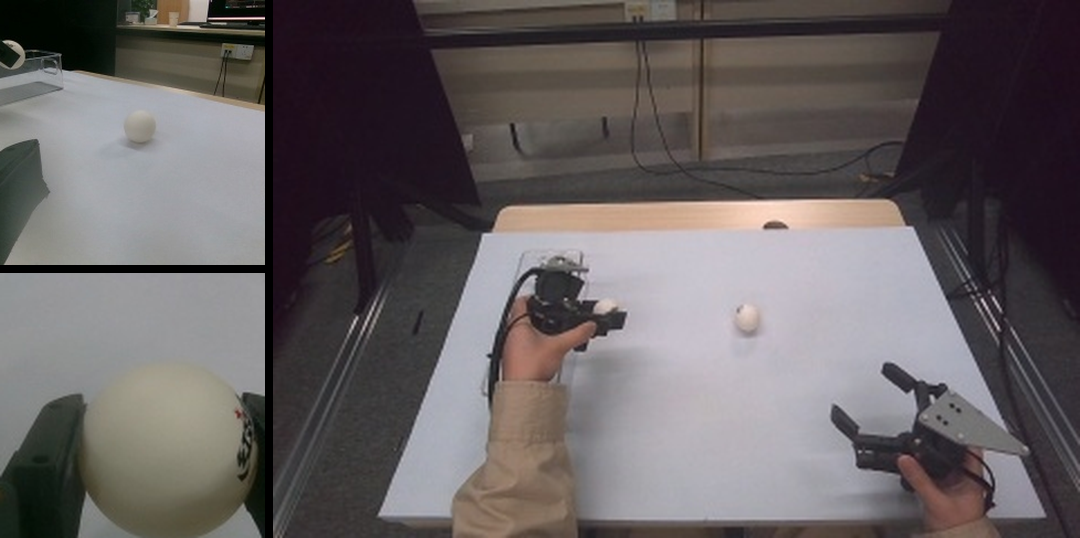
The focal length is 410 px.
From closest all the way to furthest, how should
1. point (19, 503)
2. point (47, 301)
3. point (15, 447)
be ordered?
point (19, 503)
point (15, 447)
point (47, 301)

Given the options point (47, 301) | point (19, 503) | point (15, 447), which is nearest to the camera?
point (19, 503)

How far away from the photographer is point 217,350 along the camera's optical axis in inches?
9.15

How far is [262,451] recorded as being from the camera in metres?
0.08

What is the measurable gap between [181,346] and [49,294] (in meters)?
0.08

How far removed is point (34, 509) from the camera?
7.2 cm

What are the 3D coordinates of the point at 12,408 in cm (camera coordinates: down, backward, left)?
(0.1, -19.0, 5.7)

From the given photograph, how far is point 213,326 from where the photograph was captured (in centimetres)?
24.0

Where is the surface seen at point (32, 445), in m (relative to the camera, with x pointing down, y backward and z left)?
(0.008, -0.080, 0.020)

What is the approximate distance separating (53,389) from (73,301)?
0.187 ft

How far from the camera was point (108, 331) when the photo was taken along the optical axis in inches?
8.73

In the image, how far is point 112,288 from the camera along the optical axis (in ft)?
0.77

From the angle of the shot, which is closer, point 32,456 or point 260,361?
point 32,456

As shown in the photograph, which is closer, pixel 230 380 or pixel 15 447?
pixel 15 447

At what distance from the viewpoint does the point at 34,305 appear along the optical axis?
219 millimetres

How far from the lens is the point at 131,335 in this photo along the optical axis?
0.22m

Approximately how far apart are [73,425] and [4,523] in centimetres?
3.1

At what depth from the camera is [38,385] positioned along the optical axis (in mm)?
198

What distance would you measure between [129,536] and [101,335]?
0.346 feet

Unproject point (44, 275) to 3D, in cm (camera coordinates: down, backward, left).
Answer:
(-7.4, -22.9, 5.1)

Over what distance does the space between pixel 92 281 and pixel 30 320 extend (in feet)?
0.15

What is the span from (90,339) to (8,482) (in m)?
0.15

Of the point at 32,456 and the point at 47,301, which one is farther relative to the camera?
the point at 47,301
